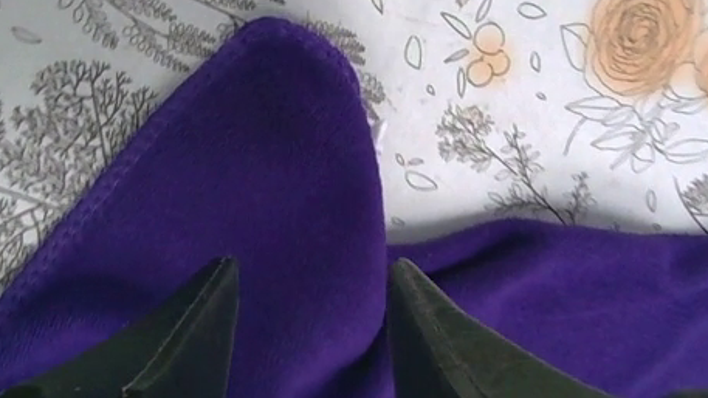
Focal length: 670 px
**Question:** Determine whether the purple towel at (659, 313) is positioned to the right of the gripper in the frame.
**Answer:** yes

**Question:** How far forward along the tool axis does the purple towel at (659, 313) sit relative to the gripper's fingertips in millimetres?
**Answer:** 39

